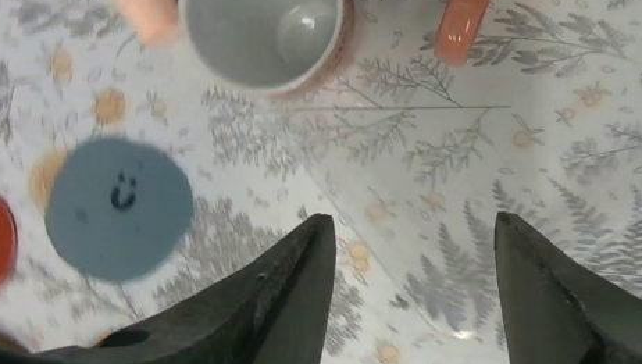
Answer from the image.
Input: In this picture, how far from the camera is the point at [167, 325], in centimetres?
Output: 8.5 centimetres
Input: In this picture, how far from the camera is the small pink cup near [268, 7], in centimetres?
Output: 30.5 centimetres
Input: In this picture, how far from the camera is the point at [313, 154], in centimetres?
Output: 33.7 centimetres
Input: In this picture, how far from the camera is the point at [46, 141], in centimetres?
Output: 37.6 centimetres
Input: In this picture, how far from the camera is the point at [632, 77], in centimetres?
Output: 28.9 centimetres
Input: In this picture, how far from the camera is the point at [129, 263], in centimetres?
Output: 37.0 centimetres
